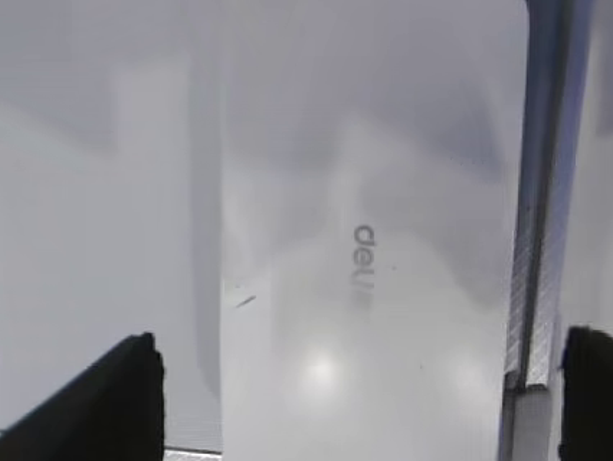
Input: Which has more distance from the camera: the spot at pixel (573, 211) or the eraser near (370, 196)?
Output: the spot at pixel (573, 211)
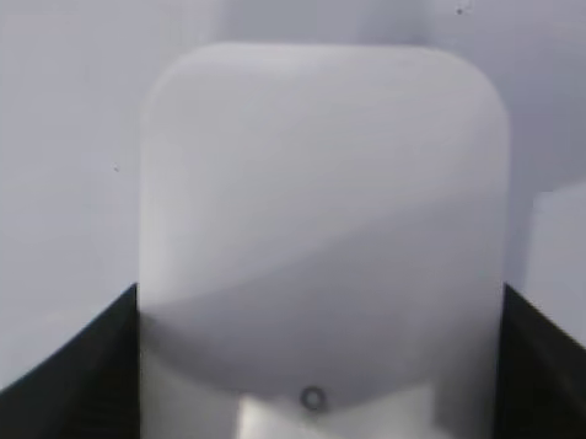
Input: Which has more distance from the camera: the eraser near (323, 199) or the spot at pixel (568, 429)?
Output: the eraser near (323, 199)
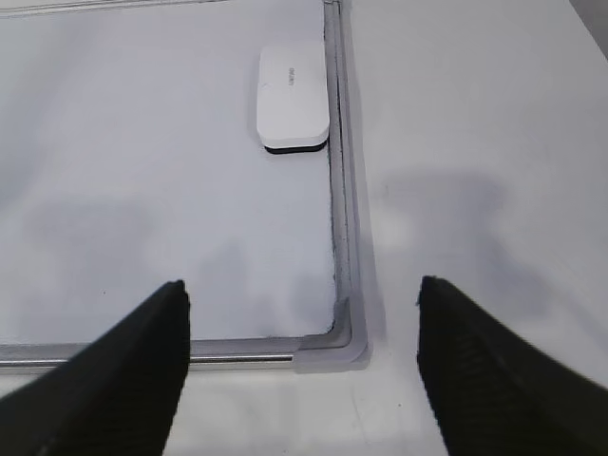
Input: Which has more distance from the camera: the spot at pixel (113, 389) or the spot at pixel (47, 246)?
Output: the spot at pixel (47, 246)
